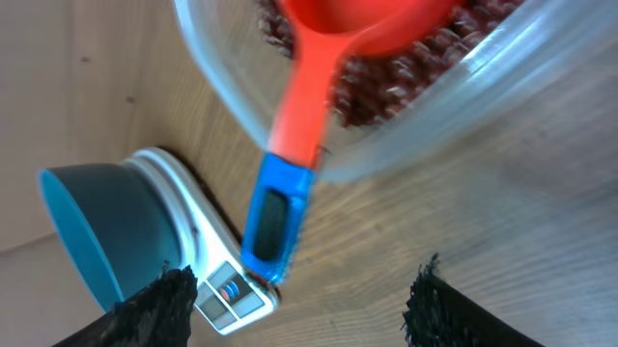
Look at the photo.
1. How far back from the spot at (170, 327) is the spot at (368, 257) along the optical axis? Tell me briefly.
Roughly 13.0 centimetres farther from the camera.
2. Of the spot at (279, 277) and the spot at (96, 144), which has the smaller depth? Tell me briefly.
The spot at (279, 277) sits closer.
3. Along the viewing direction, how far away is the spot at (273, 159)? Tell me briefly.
Somewhere near 10.9 centimetres.
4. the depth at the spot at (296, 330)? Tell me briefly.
It's about 29.3 centimetres away.
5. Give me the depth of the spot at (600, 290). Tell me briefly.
It's 13.3 centimetres away.
